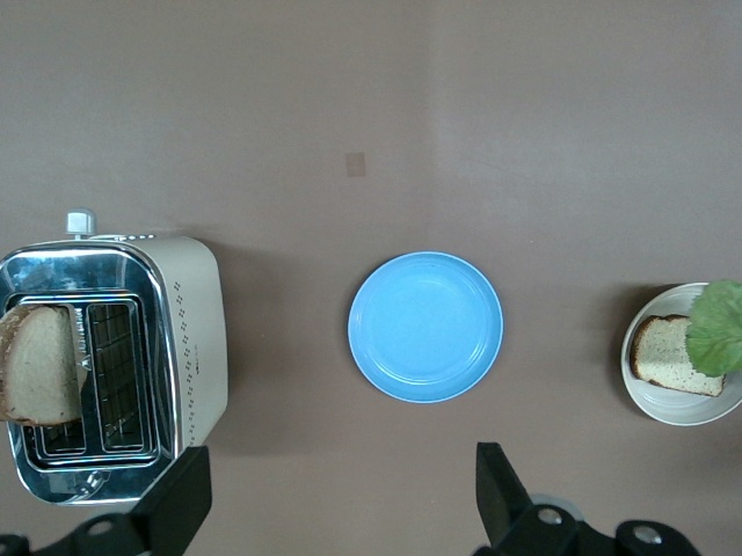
to bring the top bread slice at (39, 388) to the blue plate at (426, 313), closer to camera or farther from camera?

Farther.

Quick one: in the image, is the top bread slice at (39, 388) right of the blue plate at (426, 313) or left of it?

Left.

The toaster at (140, 295) stays put while the blue plate at (426, 313) is moved to it. Is that move closer to the camera or farther from the camera?

Closer.

